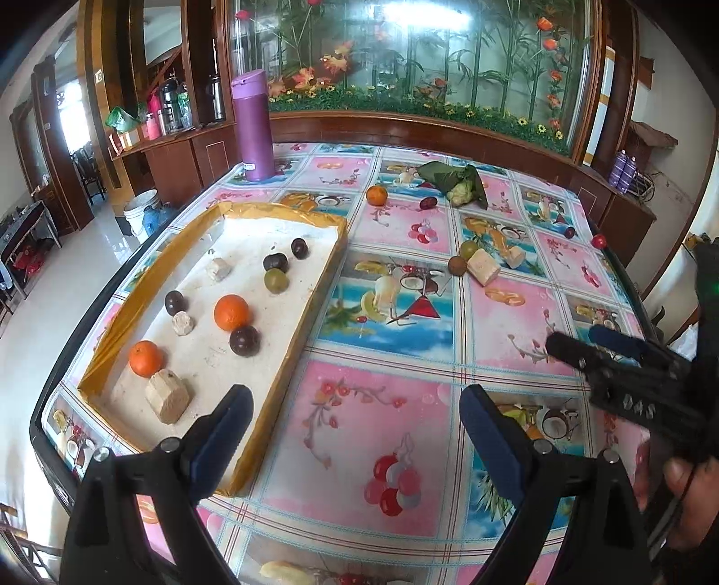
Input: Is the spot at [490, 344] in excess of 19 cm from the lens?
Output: yes
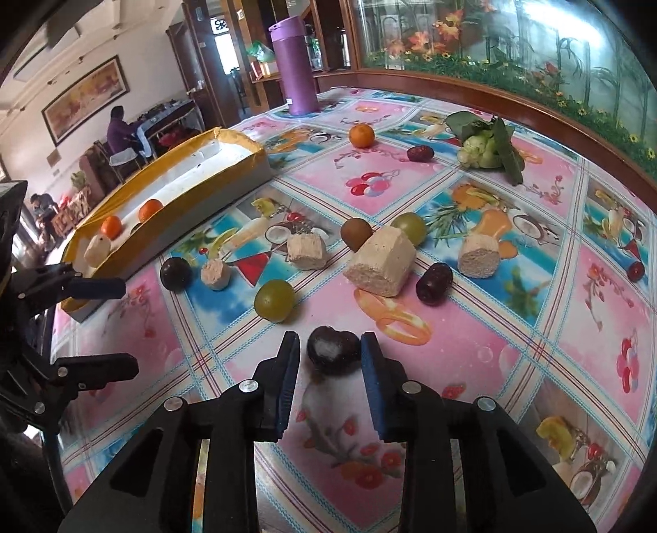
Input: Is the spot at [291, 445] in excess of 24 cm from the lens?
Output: no
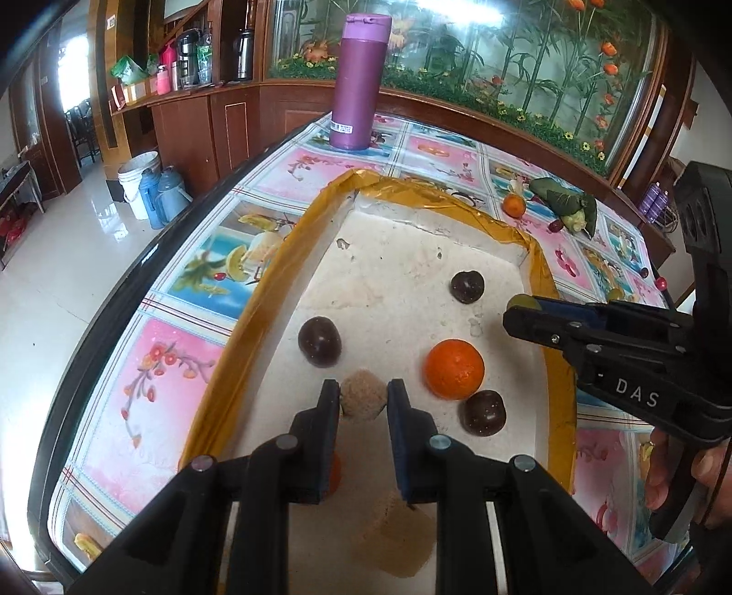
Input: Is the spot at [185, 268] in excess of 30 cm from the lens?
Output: no
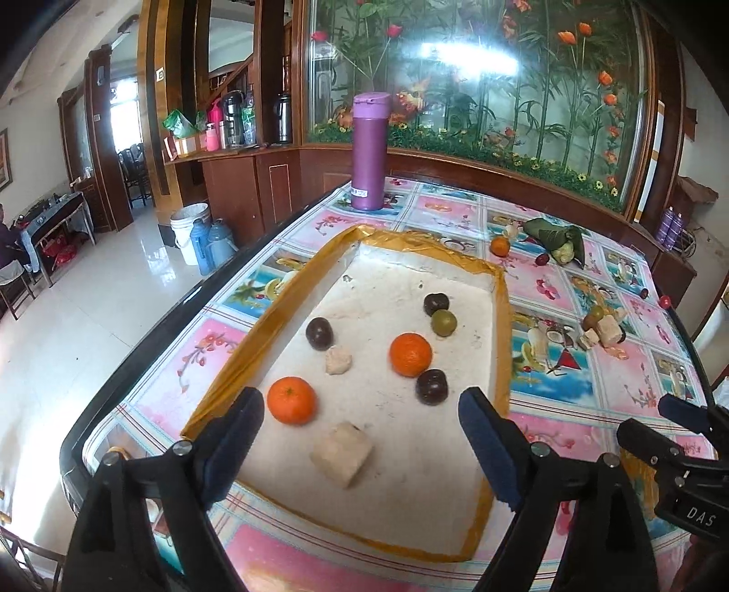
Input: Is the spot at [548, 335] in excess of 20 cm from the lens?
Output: yes
